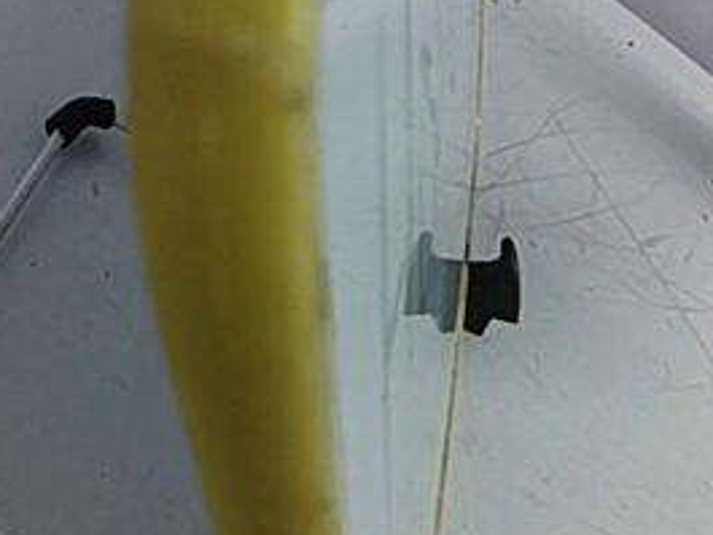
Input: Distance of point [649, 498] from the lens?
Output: 32.5cm
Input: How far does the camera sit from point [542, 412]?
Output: 32.8cm
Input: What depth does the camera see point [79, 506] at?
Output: 22.0cm
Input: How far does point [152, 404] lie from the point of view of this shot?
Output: 25.1cm
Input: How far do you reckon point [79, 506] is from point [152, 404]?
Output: 4.0cm
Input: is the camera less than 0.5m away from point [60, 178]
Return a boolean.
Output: true
